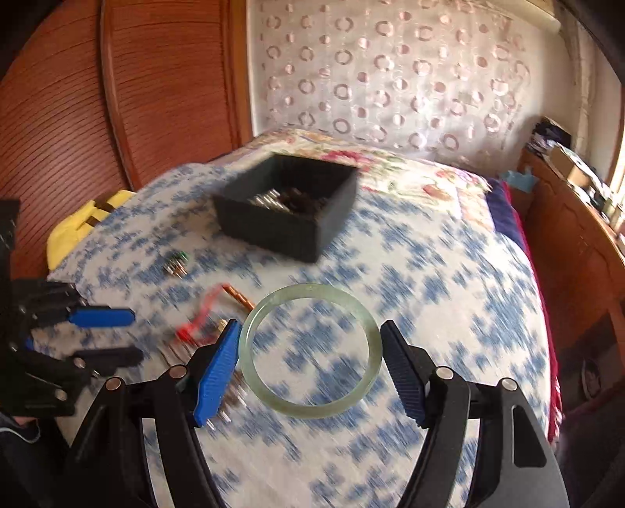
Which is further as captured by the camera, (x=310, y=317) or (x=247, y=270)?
(x=247, y=270)

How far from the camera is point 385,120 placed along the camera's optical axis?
1672 millimetres

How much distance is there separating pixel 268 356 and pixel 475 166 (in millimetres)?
2157

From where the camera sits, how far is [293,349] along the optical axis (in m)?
0.179

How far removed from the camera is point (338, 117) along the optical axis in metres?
1.810

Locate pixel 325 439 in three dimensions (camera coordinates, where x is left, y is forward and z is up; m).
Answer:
(-0.009, 0.130, -0.118)

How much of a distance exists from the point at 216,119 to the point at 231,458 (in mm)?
1389

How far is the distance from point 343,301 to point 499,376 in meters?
0.170

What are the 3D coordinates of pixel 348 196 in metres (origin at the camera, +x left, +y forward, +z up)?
(-0.041, 0.257, 0.074)

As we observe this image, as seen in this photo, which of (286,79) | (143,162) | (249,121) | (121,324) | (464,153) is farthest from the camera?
(249,121)

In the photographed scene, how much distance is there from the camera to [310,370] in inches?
6.57

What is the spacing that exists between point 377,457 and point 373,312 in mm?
121

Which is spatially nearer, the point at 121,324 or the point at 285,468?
the point at 285,468

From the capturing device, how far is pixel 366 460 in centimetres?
11.7

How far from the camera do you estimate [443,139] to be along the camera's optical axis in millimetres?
1568

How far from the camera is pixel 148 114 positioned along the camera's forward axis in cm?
67.1

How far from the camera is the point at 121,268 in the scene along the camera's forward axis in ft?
0.781
